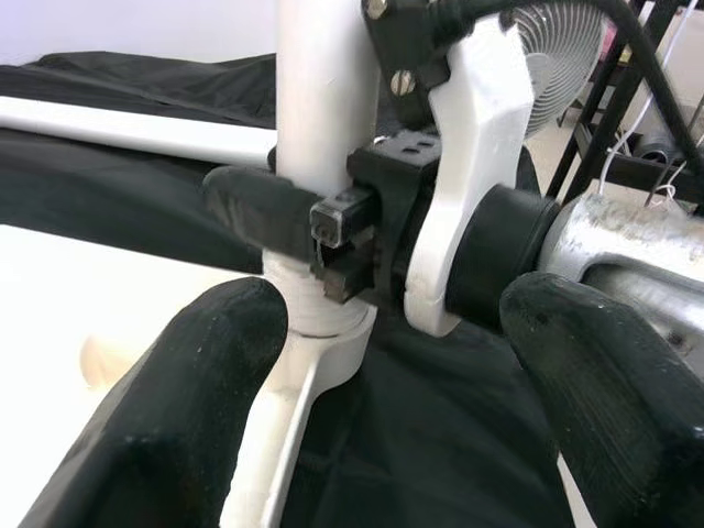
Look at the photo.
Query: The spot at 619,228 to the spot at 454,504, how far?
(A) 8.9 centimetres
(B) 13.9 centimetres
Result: B
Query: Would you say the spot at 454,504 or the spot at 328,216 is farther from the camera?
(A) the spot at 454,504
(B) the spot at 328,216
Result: A
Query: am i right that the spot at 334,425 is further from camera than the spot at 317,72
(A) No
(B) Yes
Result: B
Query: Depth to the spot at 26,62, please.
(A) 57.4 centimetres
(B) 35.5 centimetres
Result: A
